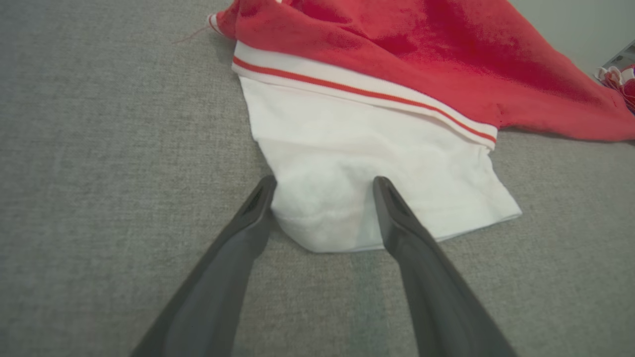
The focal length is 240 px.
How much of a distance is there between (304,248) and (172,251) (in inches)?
1.93

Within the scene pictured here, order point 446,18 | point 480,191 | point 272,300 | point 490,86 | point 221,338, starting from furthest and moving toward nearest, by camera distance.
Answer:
point 490,86, point 446,18, point 480,191, point 272,300, point 221,338

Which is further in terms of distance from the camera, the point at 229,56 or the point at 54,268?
the point at 229,56

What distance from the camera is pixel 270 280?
0.091m

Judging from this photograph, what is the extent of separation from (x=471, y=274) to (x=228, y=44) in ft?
0.598

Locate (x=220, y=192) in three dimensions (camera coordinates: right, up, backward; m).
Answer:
(-0.040, -0.009, -0.101)

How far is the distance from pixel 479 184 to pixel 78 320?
180 millimetres

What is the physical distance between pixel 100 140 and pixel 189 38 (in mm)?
80

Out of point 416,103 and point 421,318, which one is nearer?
point 421,318

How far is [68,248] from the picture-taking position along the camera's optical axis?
7.9cm

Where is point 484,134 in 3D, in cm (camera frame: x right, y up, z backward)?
(10.3, 2.3, -14.7)

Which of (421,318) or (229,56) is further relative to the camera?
(229,56)

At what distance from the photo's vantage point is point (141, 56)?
0.125 metres

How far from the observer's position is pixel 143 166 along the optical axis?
9.7cm

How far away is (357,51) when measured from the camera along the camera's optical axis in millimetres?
142

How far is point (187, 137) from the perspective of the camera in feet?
0.355

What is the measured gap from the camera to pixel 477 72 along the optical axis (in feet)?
0.659

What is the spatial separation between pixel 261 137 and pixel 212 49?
0.232 feet

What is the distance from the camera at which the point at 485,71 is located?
202 millimetres

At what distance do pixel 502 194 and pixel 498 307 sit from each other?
0.192ft

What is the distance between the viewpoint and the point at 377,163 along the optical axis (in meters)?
0.117

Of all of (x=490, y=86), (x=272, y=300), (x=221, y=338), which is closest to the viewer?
(x=221, y=338)

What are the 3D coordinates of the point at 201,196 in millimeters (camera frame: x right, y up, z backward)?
(-47, -10, -98)
